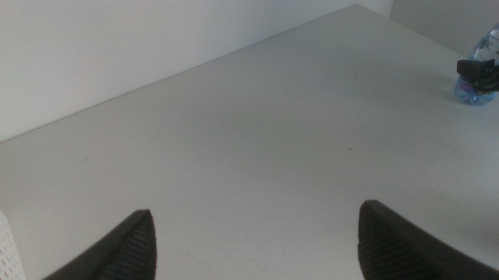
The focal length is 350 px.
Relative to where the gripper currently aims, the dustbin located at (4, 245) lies 30.3 cm to the left and 20.2 cm down.
